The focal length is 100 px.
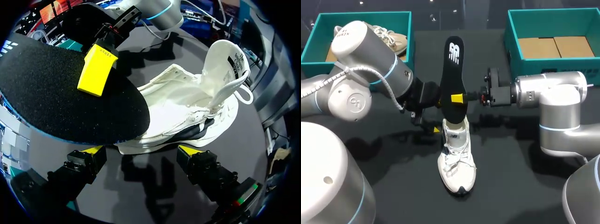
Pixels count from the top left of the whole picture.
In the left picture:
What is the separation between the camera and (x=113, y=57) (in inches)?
2.82

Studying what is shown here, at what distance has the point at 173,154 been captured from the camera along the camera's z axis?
17.2cm

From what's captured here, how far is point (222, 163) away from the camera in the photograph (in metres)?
0.14

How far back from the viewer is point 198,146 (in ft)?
0.53

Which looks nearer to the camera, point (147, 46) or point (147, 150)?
point (147, 150)

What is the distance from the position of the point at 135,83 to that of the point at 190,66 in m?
0.20

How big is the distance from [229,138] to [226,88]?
7.34 inches

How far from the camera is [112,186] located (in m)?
0.15

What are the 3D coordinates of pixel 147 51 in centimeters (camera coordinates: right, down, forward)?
(0.6, -25.1, 35.5)

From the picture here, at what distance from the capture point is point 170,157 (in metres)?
0.17

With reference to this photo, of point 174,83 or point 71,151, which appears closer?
point 174,83

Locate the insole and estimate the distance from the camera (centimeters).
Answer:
(70, 102), 5.0 centimeters

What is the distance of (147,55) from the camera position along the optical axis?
1.104ft

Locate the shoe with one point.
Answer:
(186, 107)

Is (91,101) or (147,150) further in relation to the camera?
(147,150)

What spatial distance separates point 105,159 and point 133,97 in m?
0.08

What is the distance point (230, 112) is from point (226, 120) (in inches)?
0.73

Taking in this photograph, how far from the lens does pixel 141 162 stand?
0.556ft

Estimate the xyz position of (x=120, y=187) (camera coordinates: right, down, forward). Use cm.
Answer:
(-5.0, 14.7, 14.6)
